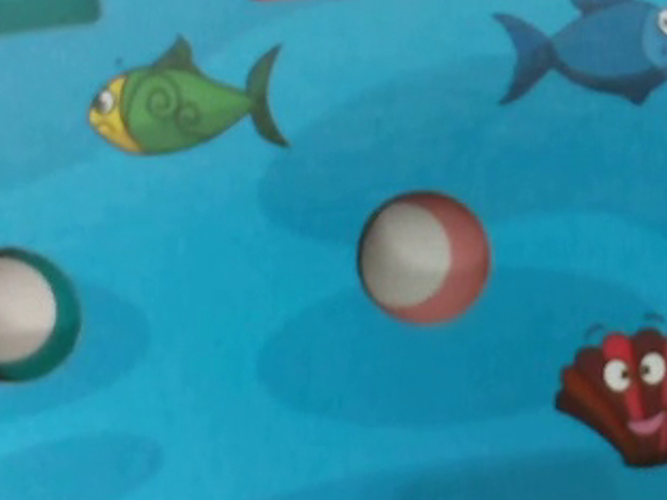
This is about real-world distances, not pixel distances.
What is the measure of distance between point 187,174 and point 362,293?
0.021 m

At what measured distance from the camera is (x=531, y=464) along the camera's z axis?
5.00 inches

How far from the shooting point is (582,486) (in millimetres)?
127

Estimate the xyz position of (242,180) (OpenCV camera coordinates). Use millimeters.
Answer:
(-9, -7, 130)

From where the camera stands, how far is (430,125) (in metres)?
0.128

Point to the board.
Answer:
(426,413)

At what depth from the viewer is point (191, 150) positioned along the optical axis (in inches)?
5.14

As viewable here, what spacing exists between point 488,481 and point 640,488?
15 millimetres

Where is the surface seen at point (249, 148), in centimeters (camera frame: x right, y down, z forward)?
(-0.8, -1.0, 13.0)

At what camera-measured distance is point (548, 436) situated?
0.127m

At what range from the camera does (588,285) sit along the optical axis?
127 millimetres

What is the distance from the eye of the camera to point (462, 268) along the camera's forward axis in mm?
130

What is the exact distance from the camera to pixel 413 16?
0.422ft

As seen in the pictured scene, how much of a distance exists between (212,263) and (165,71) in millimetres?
19
